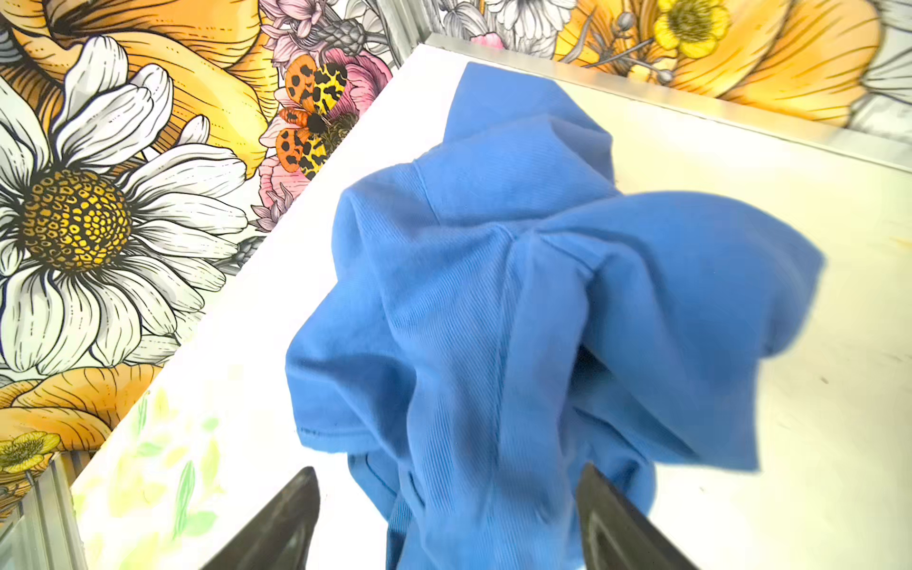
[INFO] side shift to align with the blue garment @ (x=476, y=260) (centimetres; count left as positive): -1.5
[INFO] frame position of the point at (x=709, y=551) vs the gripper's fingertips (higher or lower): lower
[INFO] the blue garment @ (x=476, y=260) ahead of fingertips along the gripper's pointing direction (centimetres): 7.8
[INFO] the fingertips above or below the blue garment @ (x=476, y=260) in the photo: below
